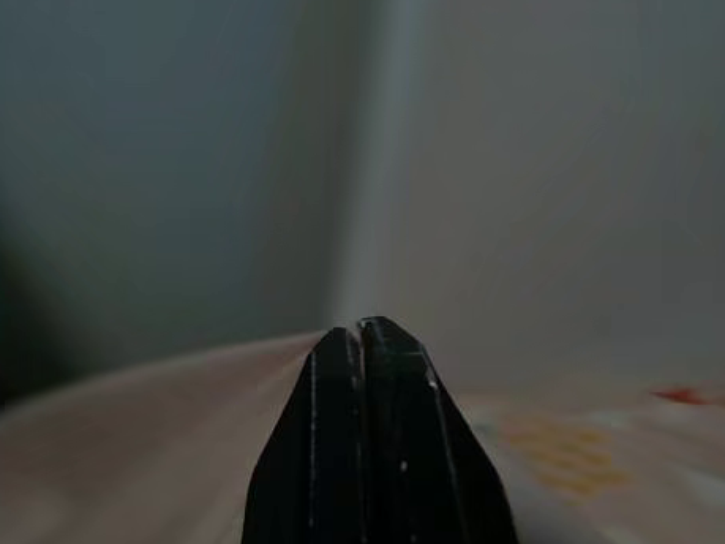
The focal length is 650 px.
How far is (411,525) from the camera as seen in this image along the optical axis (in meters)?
0.066

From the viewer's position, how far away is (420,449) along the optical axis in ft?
0.238

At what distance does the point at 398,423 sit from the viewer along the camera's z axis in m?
0.075

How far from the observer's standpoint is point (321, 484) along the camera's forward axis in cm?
7.1

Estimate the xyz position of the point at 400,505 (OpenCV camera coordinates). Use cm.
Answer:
(0.4, 2.5, 6.8)

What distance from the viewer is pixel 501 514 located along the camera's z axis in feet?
0.227

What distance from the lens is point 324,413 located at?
78 mm

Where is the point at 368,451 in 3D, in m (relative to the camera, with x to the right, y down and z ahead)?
(0.001, 0.021, 0.077)

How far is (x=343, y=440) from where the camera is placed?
0.249 feet

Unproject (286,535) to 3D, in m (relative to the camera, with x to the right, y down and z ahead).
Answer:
(-0.008, 0.028, 0.067)

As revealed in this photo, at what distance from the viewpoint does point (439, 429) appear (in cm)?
7.5

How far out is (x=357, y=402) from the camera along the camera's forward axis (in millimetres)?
81
